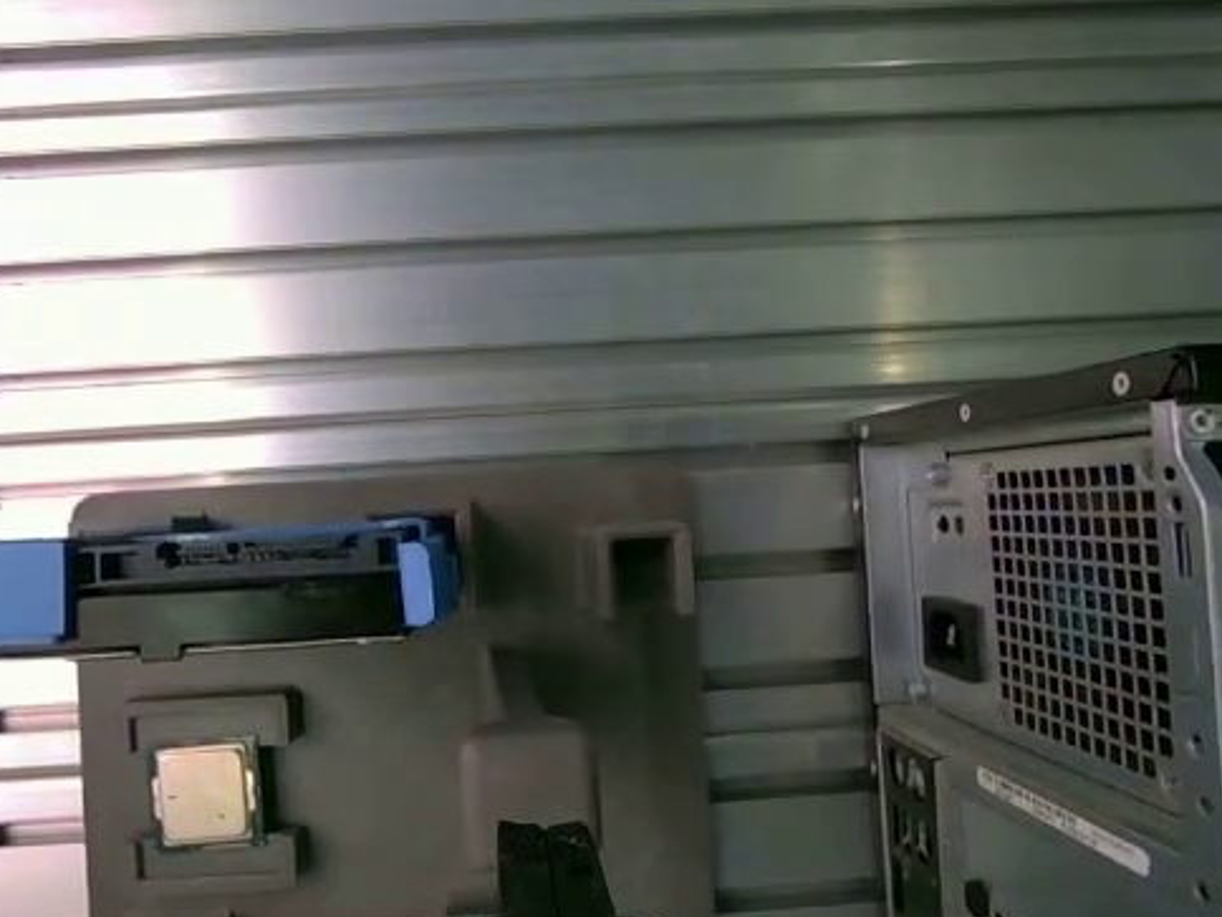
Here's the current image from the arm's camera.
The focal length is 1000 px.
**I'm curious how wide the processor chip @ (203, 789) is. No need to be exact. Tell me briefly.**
Edge to edge, the processor chip @ (203, 789) spans 34 mm.

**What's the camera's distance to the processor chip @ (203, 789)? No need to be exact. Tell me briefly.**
The processor chip @ (203, 789) lies at roughly 331 mm from the camera.

